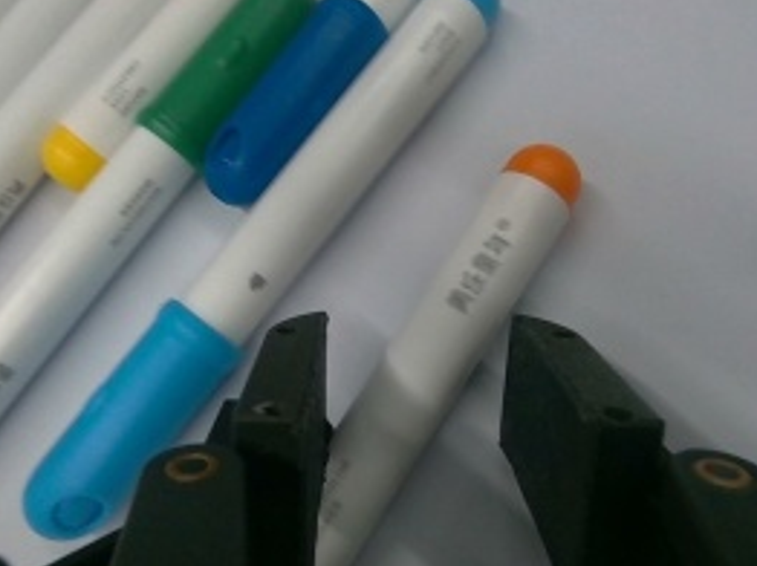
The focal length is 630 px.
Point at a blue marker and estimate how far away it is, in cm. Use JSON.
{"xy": [362, 10], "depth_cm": 12.3}
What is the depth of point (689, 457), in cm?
6.7
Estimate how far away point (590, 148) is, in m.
0.123
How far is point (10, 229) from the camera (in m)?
0.139
